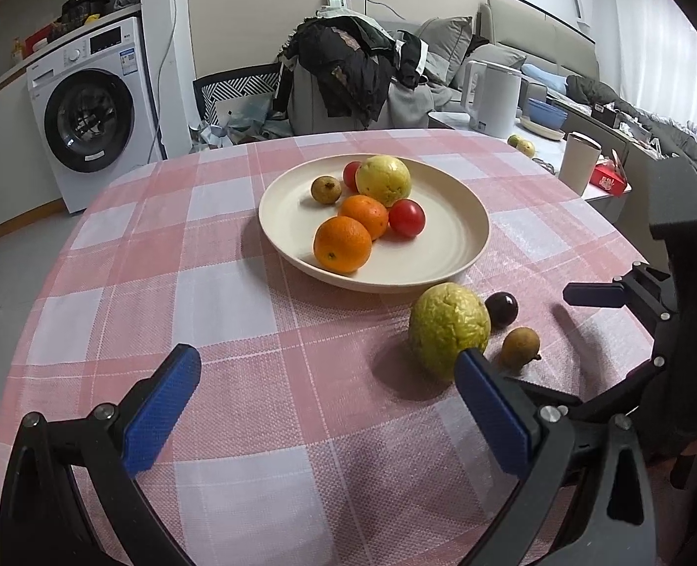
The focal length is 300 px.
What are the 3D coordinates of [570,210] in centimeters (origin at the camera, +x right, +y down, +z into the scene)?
(34.5, -10.3, 36.6)

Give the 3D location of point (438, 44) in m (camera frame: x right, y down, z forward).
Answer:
(0.573, -1.391, 1.336)

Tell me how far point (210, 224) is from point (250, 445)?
0.236 metres

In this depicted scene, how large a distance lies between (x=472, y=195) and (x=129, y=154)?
1.653 meters

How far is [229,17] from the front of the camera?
43.42 inches

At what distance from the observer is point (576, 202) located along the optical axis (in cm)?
38.8

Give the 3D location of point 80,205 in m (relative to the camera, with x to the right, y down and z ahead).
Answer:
(-1.581, -0.429, 1.230)

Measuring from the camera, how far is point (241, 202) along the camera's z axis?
13.12 inches

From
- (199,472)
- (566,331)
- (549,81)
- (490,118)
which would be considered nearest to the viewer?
(199,472)

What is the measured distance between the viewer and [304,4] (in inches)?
45.94

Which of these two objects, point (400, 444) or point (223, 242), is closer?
point (400, 444)

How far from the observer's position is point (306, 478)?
14.0cm

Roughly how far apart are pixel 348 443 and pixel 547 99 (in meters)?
2.155

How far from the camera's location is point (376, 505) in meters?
0.129

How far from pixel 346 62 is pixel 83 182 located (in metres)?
1.560

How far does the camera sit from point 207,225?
0.300 meters

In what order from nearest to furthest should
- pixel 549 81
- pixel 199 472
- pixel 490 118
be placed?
pixel 199 472
pixel 490 118
pixel 549 81

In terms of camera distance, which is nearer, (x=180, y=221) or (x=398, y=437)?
(x=398, y=437)

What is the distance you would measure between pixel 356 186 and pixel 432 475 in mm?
298

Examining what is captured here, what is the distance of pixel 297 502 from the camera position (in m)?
0.130

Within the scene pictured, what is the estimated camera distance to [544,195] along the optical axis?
386 millimetres

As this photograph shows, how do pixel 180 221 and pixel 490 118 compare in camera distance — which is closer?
pixel 180 221

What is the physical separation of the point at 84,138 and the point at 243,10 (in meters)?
1.109
